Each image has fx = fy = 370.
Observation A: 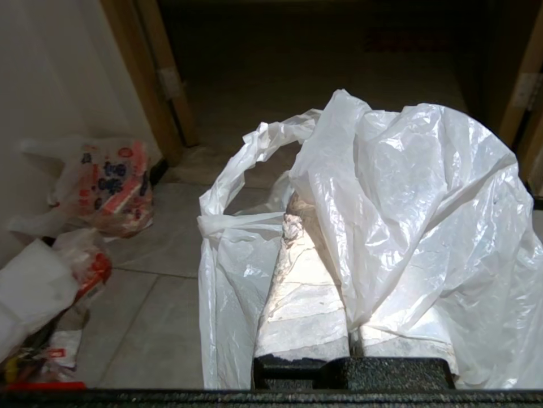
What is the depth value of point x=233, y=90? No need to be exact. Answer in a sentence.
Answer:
Measured from the camera, point x=233, y=90 is 1.77 meters away.
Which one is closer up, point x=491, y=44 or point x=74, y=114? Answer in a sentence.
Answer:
Comparing point x=491, y=44 and point x=74, y=114, the smaller distance from the camera belongs to point x=74, y=114.
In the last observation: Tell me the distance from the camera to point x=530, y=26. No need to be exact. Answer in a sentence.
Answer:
Relative to the camera, point x=530, y=26 sits at a depth of 0.89 meters.
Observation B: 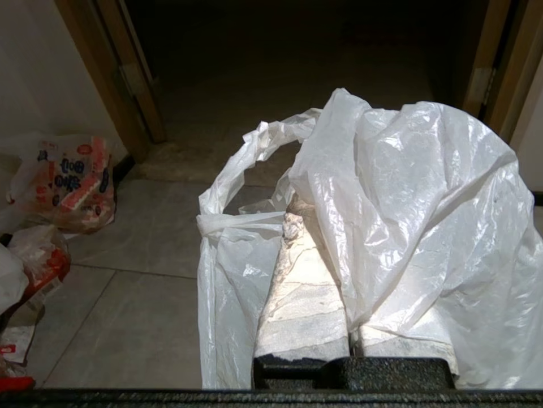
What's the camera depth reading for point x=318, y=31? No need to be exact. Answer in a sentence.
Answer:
The depth at point x=318, y=31 is 2.18 meters.
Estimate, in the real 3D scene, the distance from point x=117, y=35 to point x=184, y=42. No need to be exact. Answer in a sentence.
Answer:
In the real scene, point x=117, y=35 and point x=184, y=42 are separated by 1.18 meters, point to point.
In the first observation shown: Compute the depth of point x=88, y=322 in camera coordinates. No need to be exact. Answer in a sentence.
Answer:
From the lens, point x=88, y=322 is about 0.91 meters away.
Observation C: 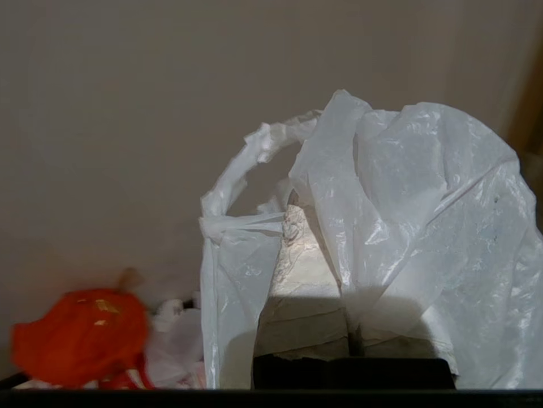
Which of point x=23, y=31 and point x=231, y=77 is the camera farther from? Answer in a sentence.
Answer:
Of point x=23, y=31 and point x=231, y=77, the more remote from the camera is point x=231, y=77.
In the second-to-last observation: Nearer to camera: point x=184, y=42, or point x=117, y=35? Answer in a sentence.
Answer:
Checking point x=184, y=42 against point x=117, y=35, the one with less depth is point x=117, y=35.
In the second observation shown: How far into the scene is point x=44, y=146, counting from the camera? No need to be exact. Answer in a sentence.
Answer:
Point x=44, y=146 lies at roughly 1.05 meters from the camera.
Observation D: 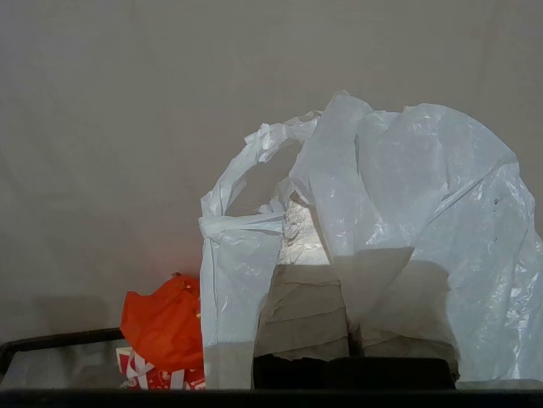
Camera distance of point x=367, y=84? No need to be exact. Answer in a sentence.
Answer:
Point x=367, y=84 lies at roughly 0.58 meters from the camera.
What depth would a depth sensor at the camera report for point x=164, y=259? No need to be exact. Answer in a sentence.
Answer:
The distance from the camera to point x=164, y=259 comes out to 0.85 meters.
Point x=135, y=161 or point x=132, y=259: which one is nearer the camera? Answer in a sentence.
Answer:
Comparing how far point x=135, y=161 and point x=132, y=259 are from the camera, the nearer is point x=135, y=161.
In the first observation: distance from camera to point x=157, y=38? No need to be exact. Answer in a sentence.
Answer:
Point x=157, y=38 has a depth from the camera of 1.16 meters.
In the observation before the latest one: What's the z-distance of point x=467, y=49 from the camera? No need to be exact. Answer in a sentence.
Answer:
Measured from the camera, point x=467, y=49 is 0.83 meters away.
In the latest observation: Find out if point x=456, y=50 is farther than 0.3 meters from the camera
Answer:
Yes
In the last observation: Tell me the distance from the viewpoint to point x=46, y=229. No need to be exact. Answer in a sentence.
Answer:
The depth at point x=46, y=229 is 0.78 meters.
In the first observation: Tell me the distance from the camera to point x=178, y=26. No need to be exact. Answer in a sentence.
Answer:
The depth of point x=178, y=26 is 2.61 meters.
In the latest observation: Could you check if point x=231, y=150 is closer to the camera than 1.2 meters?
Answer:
Yes
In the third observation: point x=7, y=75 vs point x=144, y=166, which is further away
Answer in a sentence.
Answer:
Of point x=7, y=75 and point x=144, y=166, the more distant from the viewpoint is point x=144, y=166.
